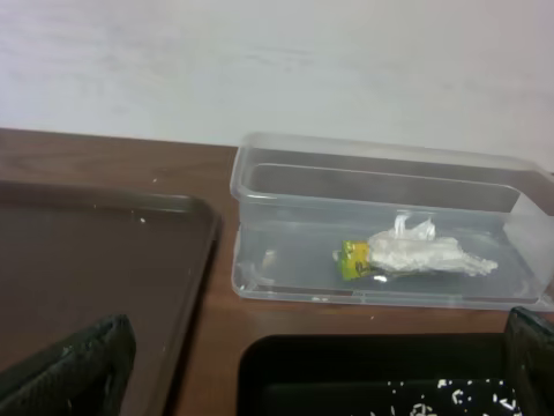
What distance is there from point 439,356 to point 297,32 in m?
0.444

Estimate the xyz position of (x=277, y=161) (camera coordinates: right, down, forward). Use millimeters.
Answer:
(2, -49, 391)

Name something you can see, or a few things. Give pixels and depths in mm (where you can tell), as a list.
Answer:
- tissue (429, 254): 319 mm
- clear tub (407, 190)
- wrapper (353, 259): 329 mm

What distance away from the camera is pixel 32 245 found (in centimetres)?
36.8

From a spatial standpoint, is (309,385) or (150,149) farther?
(150,149)

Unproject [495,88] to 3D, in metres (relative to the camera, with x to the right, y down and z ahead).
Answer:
(0.336, -0.184, 0.543)

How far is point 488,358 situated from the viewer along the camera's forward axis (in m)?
0.258

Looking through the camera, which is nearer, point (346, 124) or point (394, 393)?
point (394, 393)

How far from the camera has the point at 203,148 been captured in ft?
1.934

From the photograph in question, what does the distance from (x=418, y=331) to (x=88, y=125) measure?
55.6 cm

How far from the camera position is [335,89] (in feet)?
1.820

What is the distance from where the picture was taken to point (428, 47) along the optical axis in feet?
1.701

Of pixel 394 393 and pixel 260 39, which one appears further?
pixel 260 39

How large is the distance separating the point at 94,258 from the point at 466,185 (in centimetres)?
38.7

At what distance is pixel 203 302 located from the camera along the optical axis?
321 mm

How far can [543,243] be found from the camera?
32.0 cm

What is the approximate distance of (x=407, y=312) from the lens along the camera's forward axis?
0.321 meters

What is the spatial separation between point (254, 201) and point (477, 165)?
265mm
